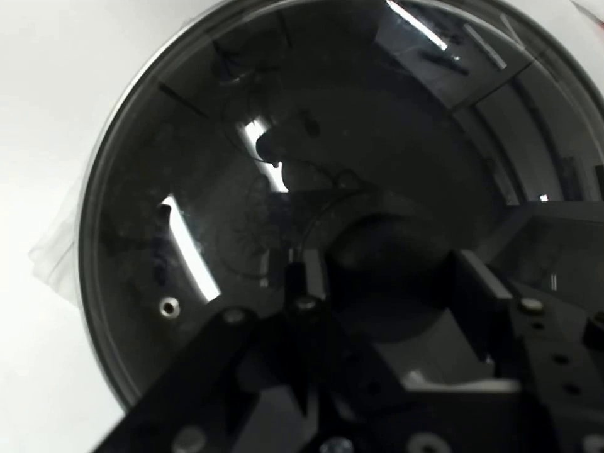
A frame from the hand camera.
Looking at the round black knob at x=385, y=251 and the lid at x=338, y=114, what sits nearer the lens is the round black knob.
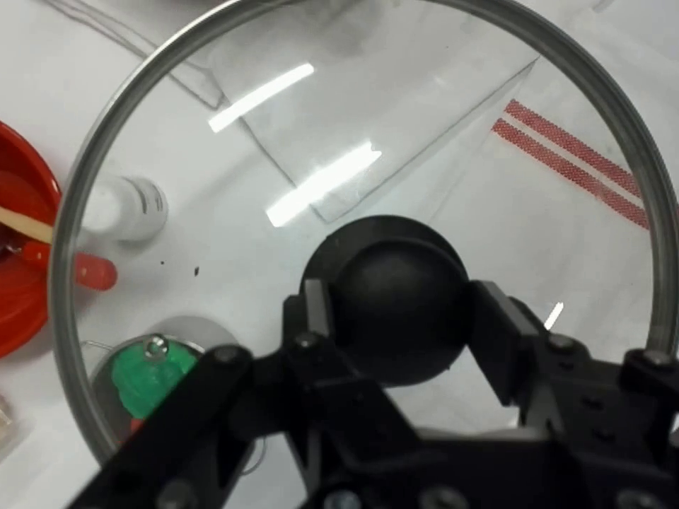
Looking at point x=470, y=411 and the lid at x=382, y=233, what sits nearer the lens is the lid at x=382, y=233.
